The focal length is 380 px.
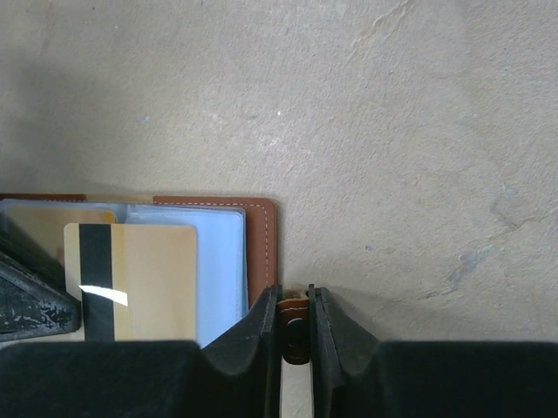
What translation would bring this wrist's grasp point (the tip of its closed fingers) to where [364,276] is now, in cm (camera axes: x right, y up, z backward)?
(2.6, 0.2, 0.2)

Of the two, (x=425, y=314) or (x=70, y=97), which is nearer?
(x=425, y=314)

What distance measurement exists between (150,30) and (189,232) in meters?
0.094

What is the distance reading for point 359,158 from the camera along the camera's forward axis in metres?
0.144

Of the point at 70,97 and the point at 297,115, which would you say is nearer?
the point at 297,115

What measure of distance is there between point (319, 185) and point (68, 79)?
0.459ft

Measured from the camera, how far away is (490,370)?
0.102ft

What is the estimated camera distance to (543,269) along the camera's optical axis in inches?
4.85

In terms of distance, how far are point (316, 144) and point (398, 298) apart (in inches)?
2.66

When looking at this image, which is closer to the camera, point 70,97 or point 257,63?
point 257,63

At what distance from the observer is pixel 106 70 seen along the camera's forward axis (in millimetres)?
186

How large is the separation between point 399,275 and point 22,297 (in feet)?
0.486

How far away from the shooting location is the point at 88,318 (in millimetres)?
169

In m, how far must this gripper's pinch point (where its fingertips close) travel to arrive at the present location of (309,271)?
0.009

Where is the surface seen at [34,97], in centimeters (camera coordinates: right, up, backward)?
(-12.6, 5.8, -20.3)

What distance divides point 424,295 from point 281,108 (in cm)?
9.2

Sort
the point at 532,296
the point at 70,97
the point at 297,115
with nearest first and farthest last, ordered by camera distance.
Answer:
the point at 532,296 → the point at 297,115 → the point at 70,97

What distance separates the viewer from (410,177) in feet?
0.452

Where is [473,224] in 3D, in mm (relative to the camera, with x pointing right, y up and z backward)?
(70, -5, -131)

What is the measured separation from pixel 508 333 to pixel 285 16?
0.482 ft

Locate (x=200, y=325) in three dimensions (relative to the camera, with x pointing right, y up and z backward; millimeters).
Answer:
(-33, -50, -165)

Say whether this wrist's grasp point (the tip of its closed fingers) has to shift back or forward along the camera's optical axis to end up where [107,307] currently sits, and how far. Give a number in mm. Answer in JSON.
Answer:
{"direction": "forward", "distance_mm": 20}

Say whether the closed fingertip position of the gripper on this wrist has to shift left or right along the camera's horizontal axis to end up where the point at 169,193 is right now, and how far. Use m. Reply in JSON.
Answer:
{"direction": "left", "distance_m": 0.057}

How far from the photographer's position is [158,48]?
0.573 ft

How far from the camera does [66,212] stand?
0.571 ft

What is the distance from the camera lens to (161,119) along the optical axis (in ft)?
0.577

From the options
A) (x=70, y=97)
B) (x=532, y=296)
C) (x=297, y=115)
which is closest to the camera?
(x=532, y=296)
